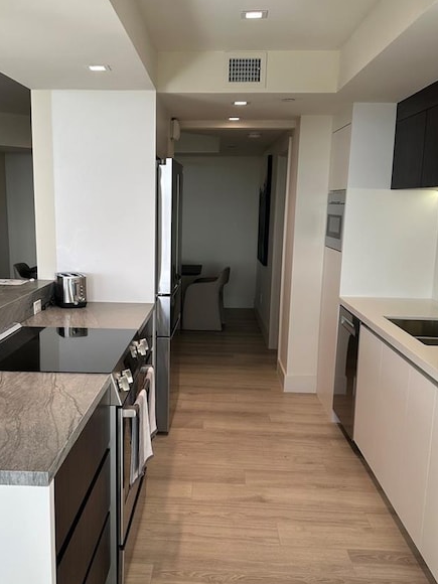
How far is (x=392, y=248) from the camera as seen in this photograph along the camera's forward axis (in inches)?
155

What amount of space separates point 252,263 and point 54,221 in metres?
4.97

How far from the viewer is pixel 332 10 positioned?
2844 mm

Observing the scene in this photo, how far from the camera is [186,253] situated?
27.5 feet

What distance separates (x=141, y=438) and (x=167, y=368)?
4.43 feet

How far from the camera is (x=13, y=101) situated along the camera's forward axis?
5.66m

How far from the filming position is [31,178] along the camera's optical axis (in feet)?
25.0

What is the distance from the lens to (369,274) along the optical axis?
13.0 ft

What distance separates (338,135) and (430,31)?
1.94 metres

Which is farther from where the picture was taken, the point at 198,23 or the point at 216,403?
the point at 216,403

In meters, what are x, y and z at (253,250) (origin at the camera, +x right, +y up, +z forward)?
(0.50, 0.61, 8.34)

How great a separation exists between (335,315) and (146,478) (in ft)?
5.97

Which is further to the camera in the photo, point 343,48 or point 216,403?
point 216,403

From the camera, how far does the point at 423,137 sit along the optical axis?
3.33 m

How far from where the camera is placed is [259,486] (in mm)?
3131

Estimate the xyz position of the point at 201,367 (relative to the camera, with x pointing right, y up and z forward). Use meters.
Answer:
(-0.17, -0.74, 5.43)

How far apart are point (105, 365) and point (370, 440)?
175 centimetres

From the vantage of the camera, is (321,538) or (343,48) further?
(343,48)

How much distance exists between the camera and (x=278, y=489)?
10.2 feet

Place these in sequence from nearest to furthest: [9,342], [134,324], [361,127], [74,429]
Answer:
[74,429] < [9,342] < [134,324] < [361,127]

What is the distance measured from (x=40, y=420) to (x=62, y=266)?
219 cm

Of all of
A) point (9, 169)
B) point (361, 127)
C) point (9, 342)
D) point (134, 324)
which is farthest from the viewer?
point (9, 169)

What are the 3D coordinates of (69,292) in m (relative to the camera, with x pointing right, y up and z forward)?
(-0.93, 0.00, 3.42)
